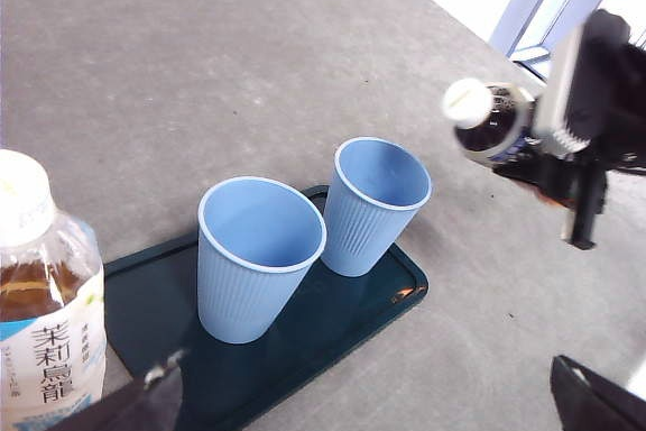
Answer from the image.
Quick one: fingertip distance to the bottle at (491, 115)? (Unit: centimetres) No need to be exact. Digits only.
27
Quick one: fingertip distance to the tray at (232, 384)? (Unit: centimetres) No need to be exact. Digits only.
27
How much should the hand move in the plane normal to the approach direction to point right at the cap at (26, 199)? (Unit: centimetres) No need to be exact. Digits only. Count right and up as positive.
-11, 3
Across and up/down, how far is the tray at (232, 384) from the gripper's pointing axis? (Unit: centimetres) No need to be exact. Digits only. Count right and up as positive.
-10, -15
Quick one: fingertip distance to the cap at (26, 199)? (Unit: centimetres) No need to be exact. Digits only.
13
